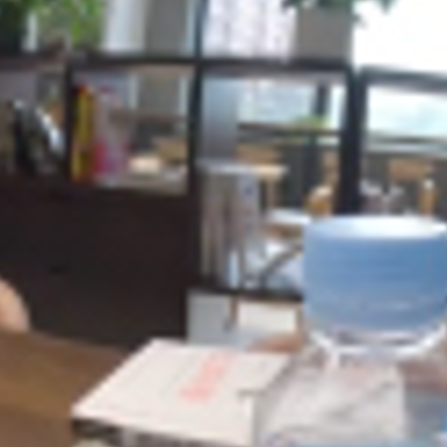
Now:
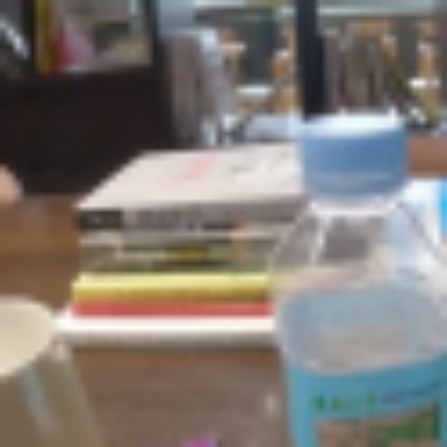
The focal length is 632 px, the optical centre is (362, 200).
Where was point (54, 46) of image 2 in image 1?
[90, 153]
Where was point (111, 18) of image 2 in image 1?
[157, 113]
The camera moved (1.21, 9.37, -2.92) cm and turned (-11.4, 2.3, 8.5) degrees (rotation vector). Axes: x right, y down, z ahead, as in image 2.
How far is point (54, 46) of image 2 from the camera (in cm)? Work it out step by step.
Same point in image 1: (90, 153)
Lens distortion: too large to triangulate
Depth ≈ 150.8 cm
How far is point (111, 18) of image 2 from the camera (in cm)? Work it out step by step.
Same point in image 1: (157, 113)
Lens distortion: too large to triangulate
Depth ≈ 563.7 cm
